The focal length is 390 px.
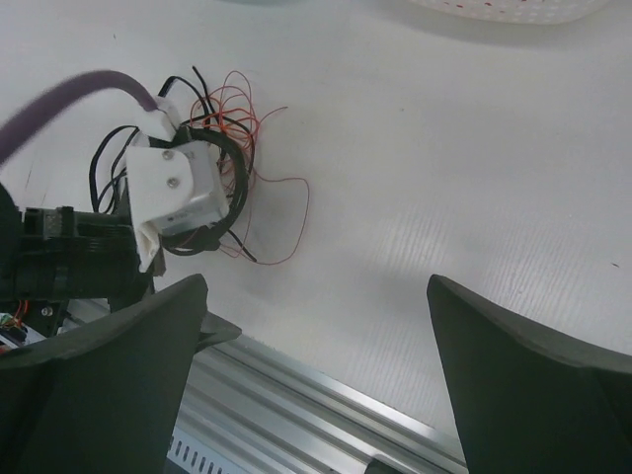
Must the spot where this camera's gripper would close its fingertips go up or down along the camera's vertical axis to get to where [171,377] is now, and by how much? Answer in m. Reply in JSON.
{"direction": "down", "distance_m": 0.024}

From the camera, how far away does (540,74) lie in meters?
0.32

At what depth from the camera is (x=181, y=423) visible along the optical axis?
1.376 ft

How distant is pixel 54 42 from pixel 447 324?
25.02 inches

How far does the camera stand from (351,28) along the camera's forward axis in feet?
1.23

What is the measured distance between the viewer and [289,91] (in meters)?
0.39

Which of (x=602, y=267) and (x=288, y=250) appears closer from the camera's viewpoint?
(x=602, y=267)

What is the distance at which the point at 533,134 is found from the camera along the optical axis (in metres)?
0.32

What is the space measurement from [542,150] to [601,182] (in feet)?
0.16

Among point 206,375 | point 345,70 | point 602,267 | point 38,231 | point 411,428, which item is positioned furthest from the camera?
point 206,375

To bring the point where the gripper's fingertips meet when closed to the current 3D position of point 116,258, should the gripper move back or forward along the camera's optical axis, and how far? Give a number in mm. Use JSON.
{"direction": "forward", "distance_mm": 88}

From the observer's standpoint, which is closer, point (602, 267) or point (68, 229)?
point (68, 229)

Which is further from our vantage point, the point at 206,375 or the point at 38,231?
the point at 206,375

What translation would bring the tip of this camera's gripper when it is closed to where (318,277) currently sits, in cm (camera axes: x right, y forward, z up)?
(0.3, 22.4, -1.7)

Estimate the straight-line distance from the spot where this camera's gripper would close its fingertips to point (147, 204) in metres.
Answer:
0.11

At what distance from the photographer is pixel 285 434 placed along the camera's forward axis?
377 millimetres

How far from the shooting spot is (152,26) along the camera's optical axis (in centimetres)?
46.2

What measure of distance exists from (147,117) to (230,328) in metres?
0.17

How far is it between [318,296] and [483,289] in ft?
0.48

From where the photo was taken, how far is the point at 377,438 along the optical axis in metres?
0.35

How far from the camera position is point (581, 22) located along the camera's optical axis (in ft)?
1.00

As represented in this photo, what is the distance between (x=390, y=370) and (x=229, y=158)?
268 mm

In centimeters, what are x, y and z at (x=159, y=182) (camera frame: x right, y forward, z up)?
(-8.1, 19.8, 3.1)

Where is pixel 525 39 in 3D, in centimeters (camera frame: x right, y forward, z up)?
(17.5, 32.0, 17.0)

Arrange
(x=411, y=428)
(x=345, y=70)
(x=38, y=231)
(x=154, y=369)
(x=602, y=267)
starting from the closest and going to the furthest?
(x=154, y=369) → (x=38, y=231) → (x=602, y=267) → (x=411, y=428) → (x=345, y=70)

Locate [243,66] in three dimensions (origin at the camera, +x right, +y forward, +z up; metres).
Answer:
(-0.080, 0.414, 0.190)

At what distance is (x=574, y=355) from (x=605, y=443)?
16mm
